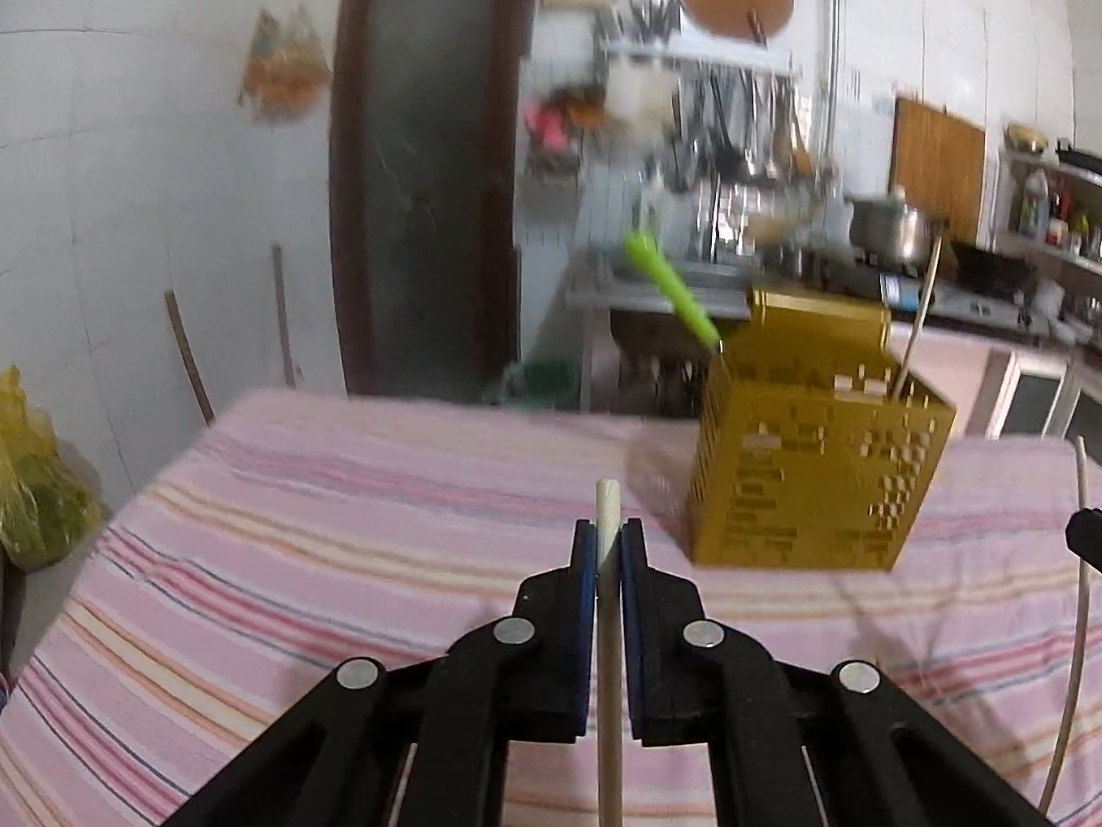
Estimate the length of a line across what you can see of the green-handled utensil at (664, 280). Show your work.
Real size ≈ 8.7 cm
Opposite edges: (630, 233), (716, 352)
Apparent size = sqrt((716 - 630)^2 + (352 - 233)^2) = 147 px
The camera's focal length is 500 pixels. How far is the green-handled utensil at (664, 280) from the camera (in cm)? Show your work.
Distance from the camera = focal length * real size / apparent size = 500 * 8.7 / 147 = 29.6 cm
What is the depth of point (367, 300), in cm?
154.3
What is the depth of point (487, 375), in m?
1.67
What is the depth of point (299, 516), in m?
0.31
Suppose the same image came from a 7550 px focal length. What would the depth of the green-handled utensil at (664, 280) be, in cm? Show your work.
Distance from the camera = focal length * real size / apparent size = 7550 * 8.7 / 147 = 446.8 cm
